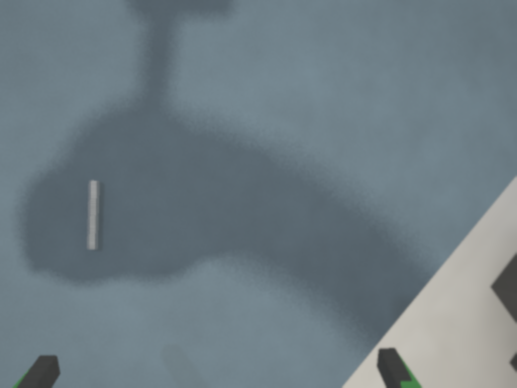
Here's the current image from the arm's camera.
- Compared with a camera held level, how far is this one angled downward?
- approx. 70 deg
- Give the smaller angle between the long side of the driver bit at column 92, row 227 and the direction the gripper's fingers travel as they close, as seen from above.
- approx. 88 deg
